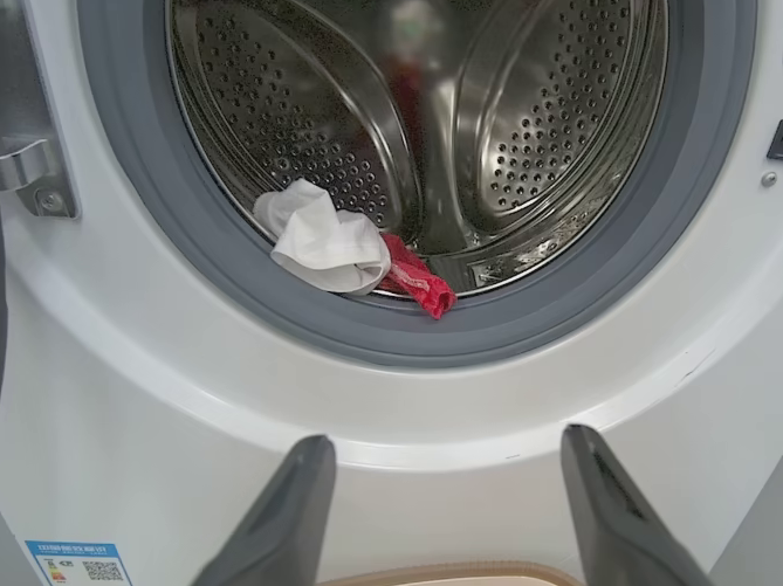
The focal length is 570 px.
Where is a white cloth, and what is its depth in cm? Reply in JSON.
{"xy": [331, 253], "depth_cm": 37.0}
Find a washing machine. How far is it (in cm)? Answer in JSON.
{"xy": [644, 121], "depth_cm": 32.6}
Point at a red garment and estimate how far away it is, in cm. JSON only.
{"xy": [410, 278], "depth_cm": 38.9}
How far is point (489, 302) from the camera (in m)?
0.376
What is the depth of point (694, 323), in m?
0.359
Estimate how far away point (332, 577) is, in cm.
44.6
